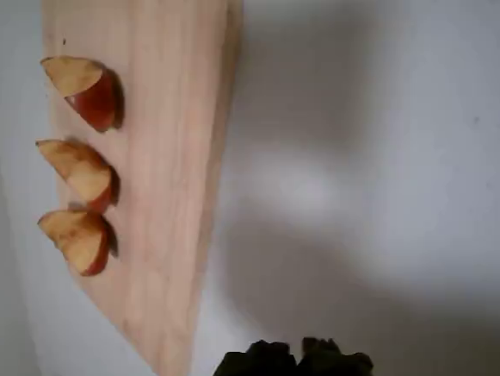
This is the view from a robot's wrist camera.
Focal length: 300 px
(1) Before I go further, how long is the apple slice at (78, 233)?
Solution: Looks like 0.038 metres.
